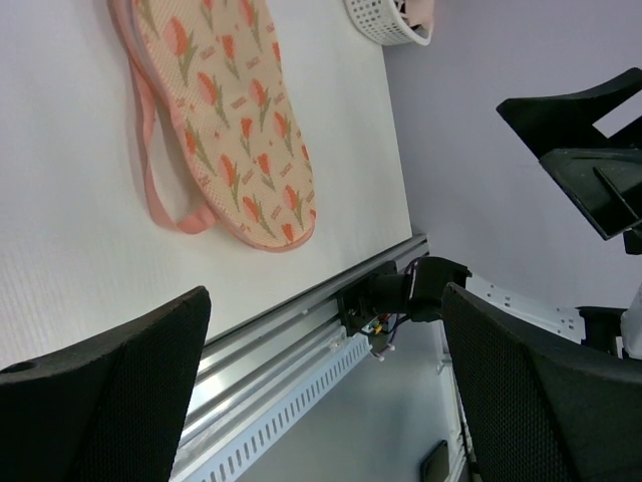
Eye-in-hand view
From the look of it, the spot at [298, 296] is 0.506 m from the camera.
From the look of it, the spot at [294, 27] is 0.536 m from the camera.
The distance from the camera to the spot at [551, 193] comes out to 0.737 m.
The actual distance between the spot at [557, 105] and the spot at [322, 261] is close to 0.328 m.
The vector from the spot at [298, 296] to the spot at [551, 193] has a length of 0.540 m.
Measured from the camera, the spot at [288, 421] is 0.456 m away.
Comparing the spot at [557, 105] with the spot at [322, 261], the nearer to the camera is the spot at [557, 105].
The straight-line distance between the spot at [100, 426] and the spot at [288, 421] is 0.415 m.
